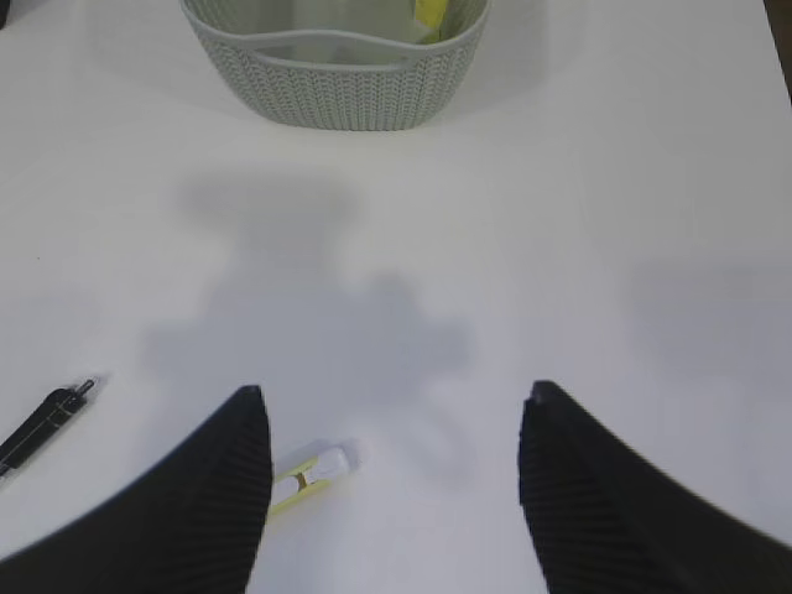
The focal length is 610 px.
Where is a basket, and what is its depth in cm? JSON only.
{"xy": [378, 83], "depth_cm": 29.4}
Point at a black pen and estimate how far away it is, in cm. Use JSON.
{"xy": [64, 402], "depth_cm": 29.8}
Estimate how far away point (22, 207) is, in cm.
34.1
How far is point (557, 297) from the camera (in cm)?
33.0
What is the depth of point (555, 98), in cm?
37.0
